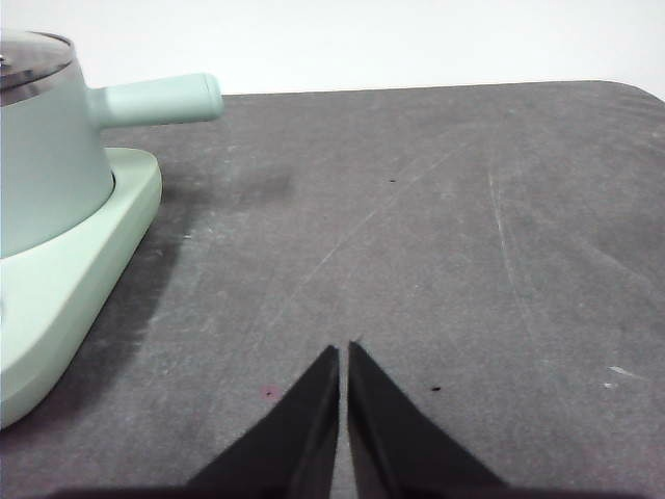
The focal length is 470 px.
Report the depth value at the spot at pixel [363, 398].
around 9.2 centimetres
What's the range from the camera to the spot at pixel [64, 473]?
around 21.7 centimetres
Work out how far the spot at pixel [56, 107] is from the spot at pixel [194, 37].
around 43.5 centimetres
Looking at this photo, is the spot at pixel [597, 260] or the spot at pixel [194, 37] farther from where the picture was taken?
the spot at pixel [194, 37]
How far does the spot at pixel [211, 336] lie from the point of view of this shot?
around 28.8 centimetres
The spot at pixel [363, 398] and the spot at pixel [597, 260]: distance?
around 30.9 centimetres
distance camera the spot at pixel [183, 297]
around 31.7 centimetres
